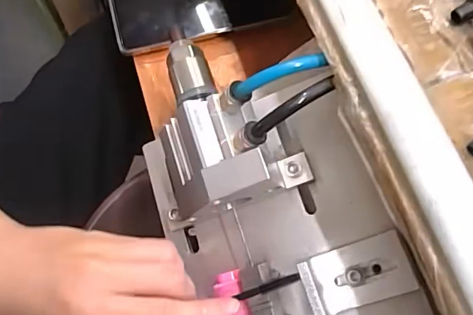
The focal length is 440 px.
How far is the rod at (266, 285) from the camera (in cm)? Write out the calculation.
Opposite edges: (234, 298), (299, 275)
True span ≈ 3.9 cm
Span in pixels = √((299 − 234)² + (298 − 275)²) = 69 px
Depth = focal length × true span ÷ span in pixels = 440 × 3.9 ÷ 69 = 24.9 cm
